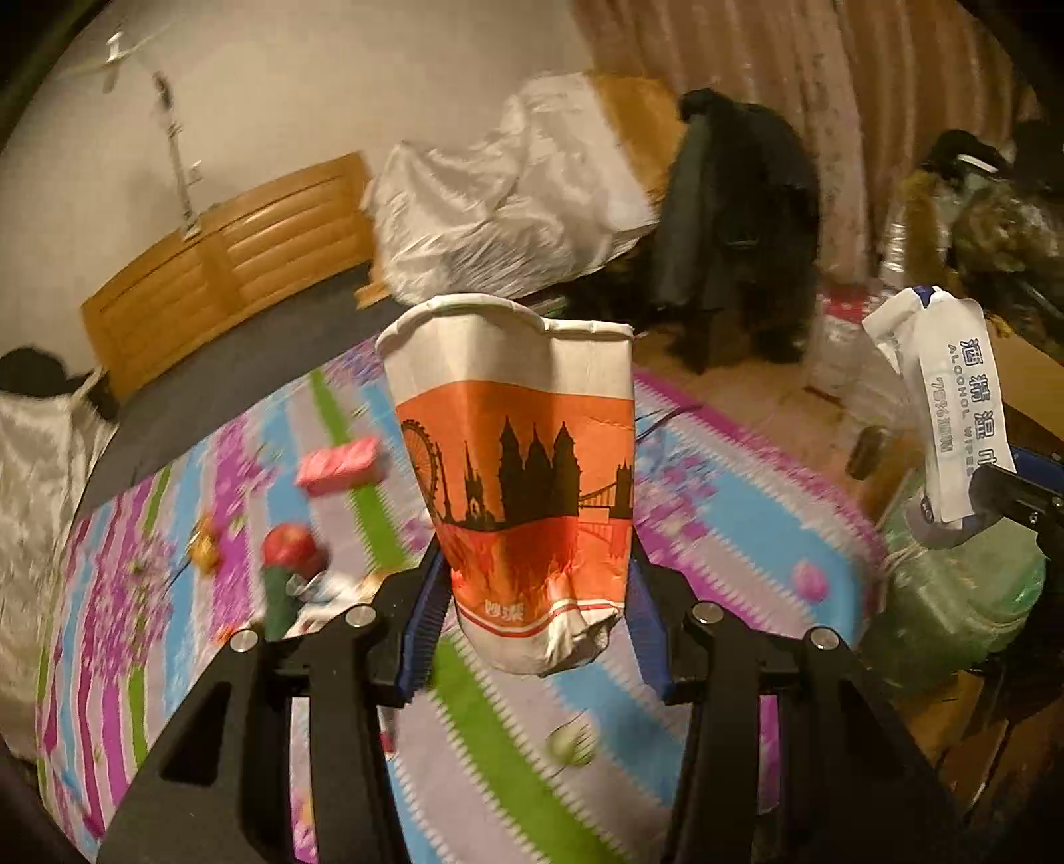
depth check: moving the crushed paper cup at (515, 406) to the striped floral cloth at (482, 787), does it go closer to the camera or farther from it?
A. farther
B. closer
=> A. farther
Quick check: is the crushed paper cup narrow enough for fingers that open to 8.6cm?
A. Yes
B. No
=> A. Yes
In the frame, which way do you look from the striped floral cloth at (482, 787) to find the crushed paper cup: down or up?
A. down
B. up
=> B. up
